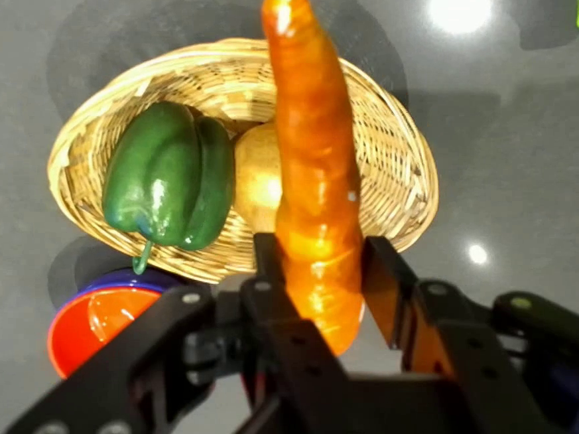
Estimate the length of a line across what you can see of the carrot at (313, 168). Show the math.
True span ≈ 2.4 cm
Edges: (281, 170), (357, 166)
Span in the image = √((357 - 281)² + (170 - 166)²) = 76 px
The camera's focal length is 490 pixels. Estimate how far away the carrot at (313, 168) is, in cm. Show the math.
Distance from the camera = focal length · true span / span in the image = 490 · 2.4 / 76 = 15.5 cm
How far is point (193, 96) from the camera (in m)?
0.33
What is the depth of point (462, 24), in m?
0.32
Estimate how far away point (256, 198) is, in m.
0.31
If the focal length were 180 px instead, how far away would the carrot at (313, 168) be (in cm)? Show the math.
Distance from the camera = focal length · true span / span in the image = 180 · 2.4 / 76 = 5.7 cm
